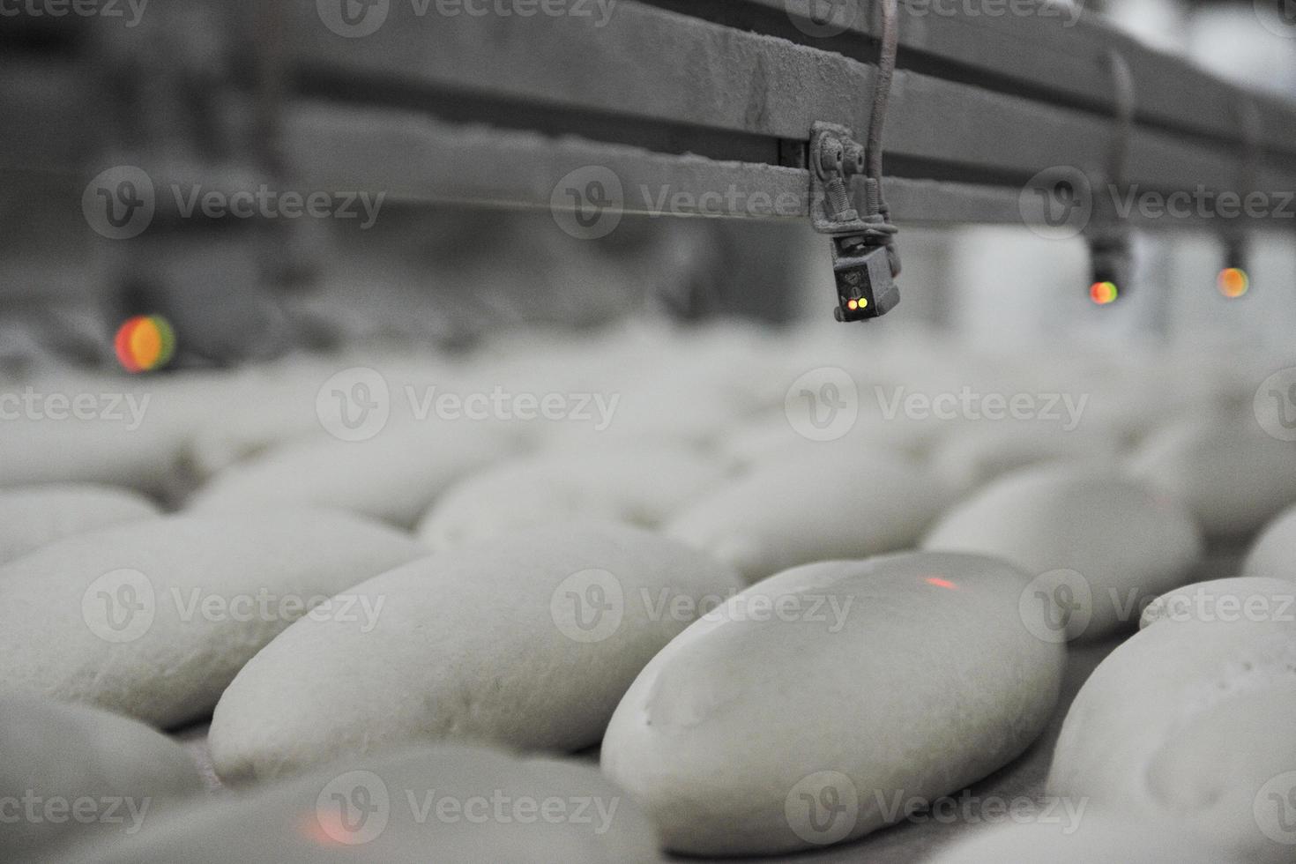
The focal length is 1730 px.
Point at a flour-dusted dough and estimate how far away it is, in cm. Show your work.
Location: (472, 649)
Edge pixels: (212, 731), (733, 571)
Size in the image = √((733 − 212)² + (731 − 571)²) = 545 px
Actual size ≈ 21.0 cm
Distance from the camera = focal length × actual size ÷ size in the image = 1730 × 21.0 ÷ 545 = 66.7 cm
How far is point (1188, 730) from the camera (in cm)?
57.2
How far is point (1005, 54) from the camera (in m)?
0.77
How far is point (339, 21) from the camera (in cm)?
51.4
